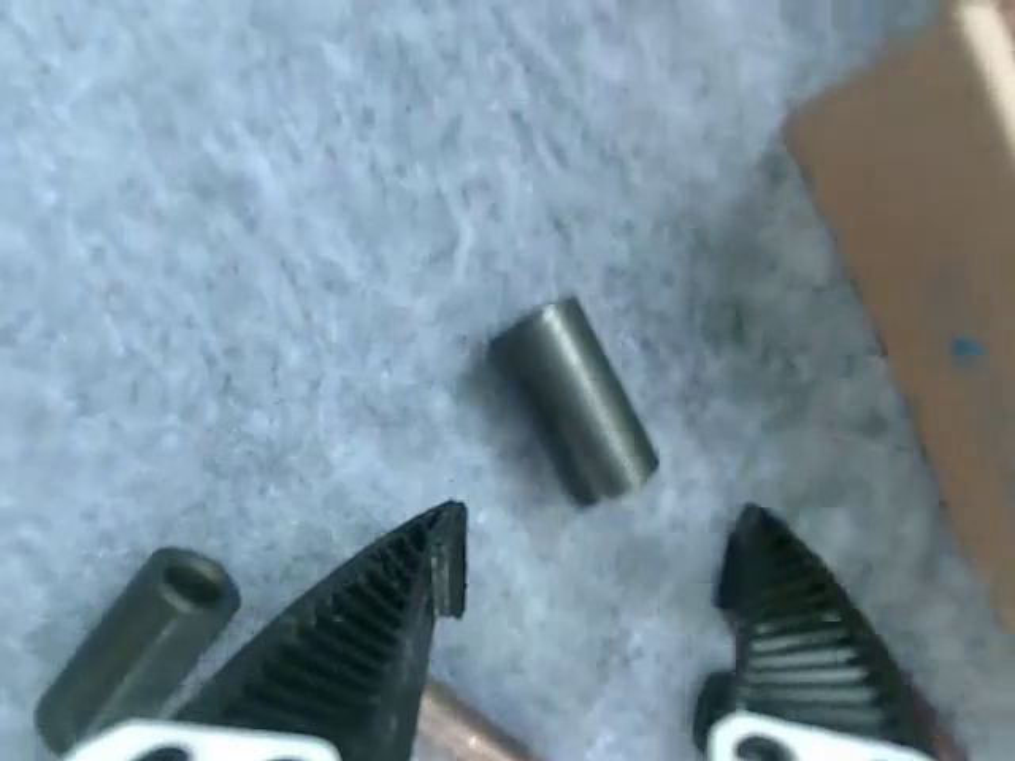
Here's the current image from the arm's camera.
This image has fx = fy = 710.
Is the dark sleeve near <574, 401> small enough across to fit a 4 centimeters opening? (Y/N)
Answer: Y
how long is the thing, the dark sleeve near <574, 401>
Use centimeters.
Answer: 3.5
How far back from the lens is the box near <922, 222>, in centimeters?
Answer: 10.8
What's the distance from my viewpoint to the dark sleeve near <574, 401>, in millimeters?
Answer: 120
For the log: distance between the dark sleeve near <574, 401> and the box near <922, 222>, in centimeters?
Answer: 6.0
